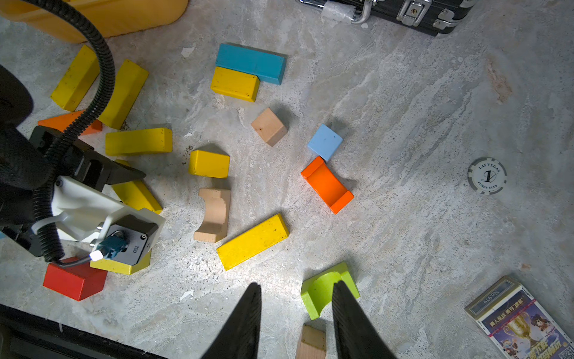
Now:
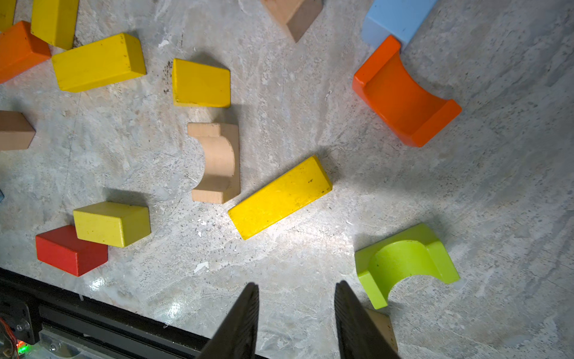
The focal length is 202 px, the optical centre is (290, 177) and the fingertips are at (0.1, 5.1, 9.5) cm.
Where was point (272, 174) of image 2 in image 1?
[250, 224]
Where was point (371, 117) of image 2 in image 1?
[313, 193]
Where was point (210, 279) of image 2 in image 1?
[193, 306]
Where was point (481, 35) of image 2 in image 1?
[368, 157]
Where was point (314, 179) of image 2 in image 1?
[277, 228]
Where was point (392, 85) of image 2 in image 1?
[322, 178]
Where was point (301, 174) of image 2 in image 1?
[269, 225]
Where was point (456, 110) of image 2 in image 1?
[351, 196]
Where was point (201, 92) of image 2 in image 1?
[211, 169]
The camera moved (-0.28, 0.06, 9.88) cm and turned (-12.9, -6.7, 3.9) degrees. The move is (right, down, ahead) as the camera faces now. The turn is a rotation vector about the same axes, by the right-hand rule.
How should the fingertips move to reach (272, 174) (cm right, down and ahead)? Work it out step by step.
In image 1: (250, 224)
Lens distortion: small
With the camera's turn undone = (250, 224) rotated by (12.9, 6.7, -3.9) degrees = (277, 179)
Disparity in x = 277 - 272 = 5 px, too small to triangulate
Depth by eye: about 17.9 cm
Right of the camera = (x - centre x) * depth / focal length = (272 - 290) * 17.9 / 202 = -1.6 cm
Down from the camera = (y - centre y) * depth / focal length = (174 - 177) * 17.9 / 202 = -0.3 cm
From the fingertips = (right, down, depth) - fingertips = (-1.6, -0.3, 17.9) - (0.1, 5.1, 9.5) = (-1.7, -5.4, 8.4) cm
If I closed now, would that point be between the fingertips? no
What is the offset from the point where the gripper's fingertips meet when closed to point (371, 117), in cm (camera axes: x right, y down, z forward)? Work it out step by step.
In image 1: (313, 193)
Lens distortion: small
With the camera's turn undone = (313, 193) rotated by (12.9, 6.7, -3.9) degrees = (337, 145)
Disparity in x = 337 - 371 = -34 px
Pixels from centre = 337 - 290 = 47 px
Depth = (focal length * move right - pixels from centre * move ahead) / disparity = (202 * (-0.28) - 47 * 9.88) / (-34) = (-56.56 - 464.36) / (-34) = -520.92 / (-34) = 15.3 cm
Right of the camera: about 6.1 cm
Down from the camera: about -4.3 cm
From the fingertips = (right, down, depth) - fingertips = (6.1, -4.3, 15.3) - (0.1, 5.1, 9.5) = (6.0, -9.4, 5.8) cm
If I closed now, would that point be between the fingertips? no
